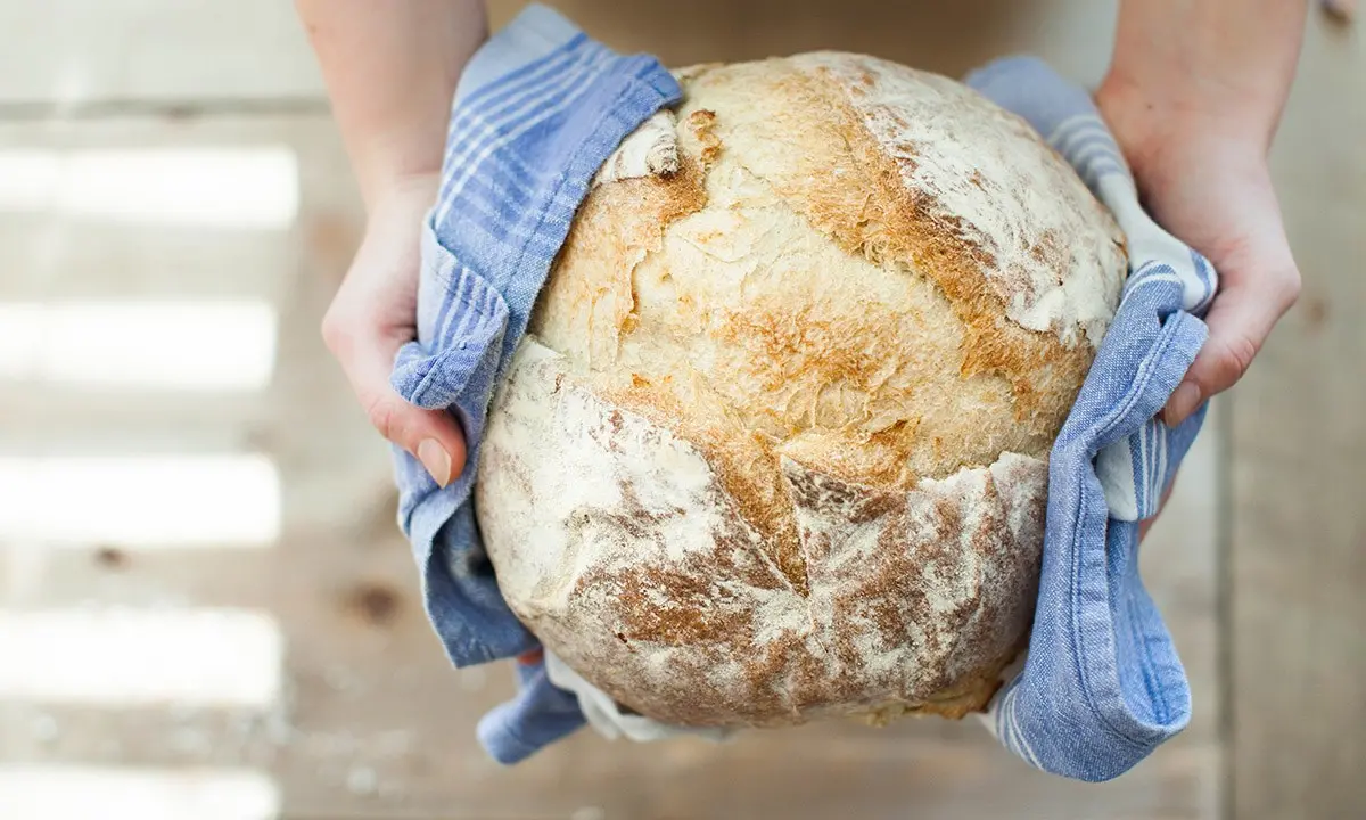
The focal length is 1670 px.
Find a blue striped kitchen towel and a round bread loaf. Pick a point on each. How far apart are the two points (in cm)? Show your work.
Blue striped kitchen towel: pixel (1104, 478), depth ≈ 61.6 cm
Round bread loaf: pixel (798, 396), depth ≈ 58.5 cm
Offset across the image ≈ 11.9 cm
Depth offset = 61.6 − 58.5 = 3.1 cm
Distance = √(offset across the image² + depth offset²) = √(11.9² + 3.1²) = 12.3 cm
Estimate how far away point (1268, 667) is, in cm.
91.1
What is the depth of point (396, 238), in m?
0.691
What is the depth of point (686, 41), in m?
0.871
